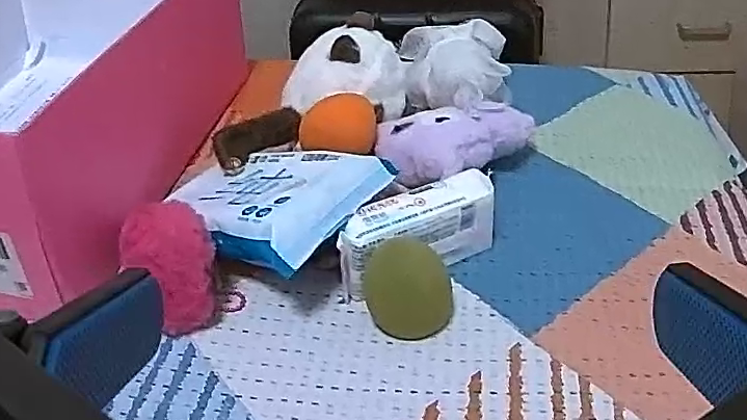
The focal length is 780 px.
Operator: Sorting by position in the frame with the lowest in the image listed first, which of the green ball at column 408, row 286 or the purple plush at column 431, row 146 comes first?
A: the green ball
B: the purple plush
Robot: A
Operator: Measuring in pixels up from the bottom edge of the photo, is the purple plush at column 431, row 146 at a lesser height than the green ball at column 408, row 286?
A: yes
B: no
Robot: B
